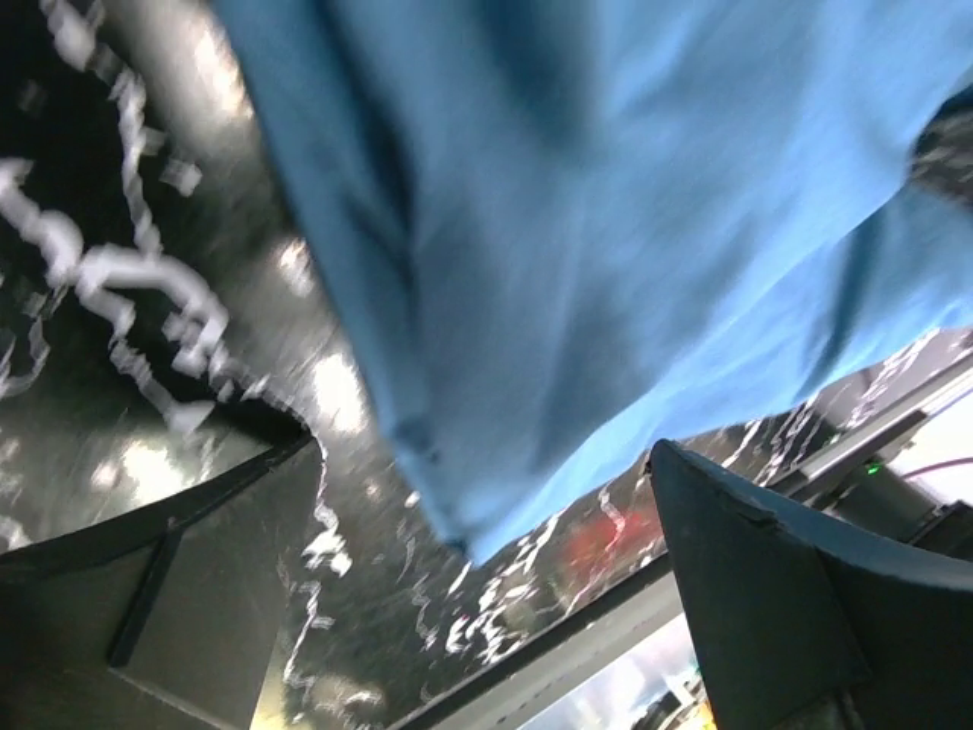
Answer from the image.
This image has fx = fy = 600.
From the fingertips, the distance to the blue cloth near (677,262) comes to 6.4cm.
